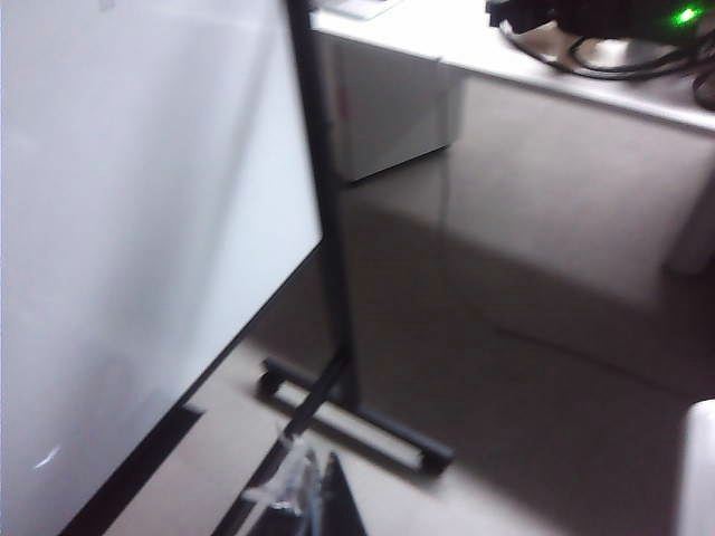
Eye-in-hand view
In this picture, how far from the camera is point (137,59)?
Approximately 1.3ft.

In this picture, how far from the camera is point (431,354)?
Approximately 4.7ft.

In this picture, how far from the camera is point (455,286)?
Approximately 5.3ft.

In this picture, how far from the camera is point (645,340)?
Approximately 4.7ft.

